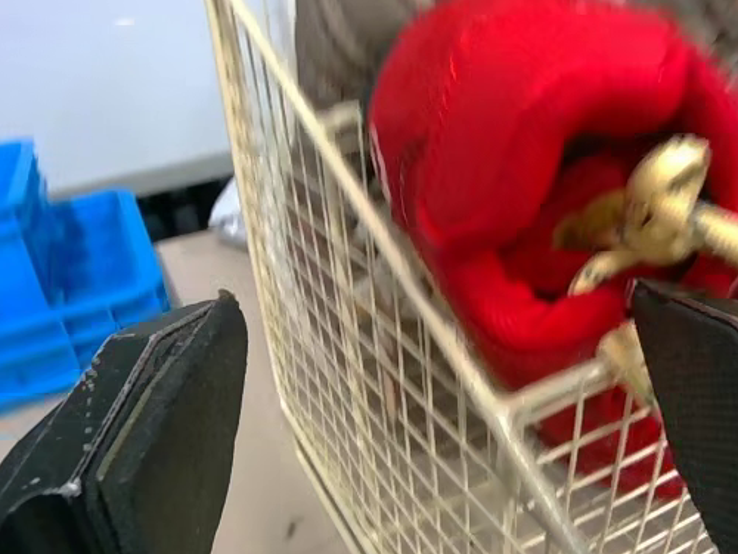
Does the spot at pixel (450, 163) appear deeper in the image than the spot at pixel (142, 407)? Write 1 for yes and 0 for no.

1

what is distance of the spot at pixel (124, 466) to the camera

about 58 mm

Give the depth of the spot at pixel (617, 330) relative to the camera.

about 110 mm

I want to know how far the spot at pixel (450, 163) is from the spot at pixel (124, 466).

about 71 mm

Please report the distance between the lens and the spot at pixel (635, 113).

about 94 mm

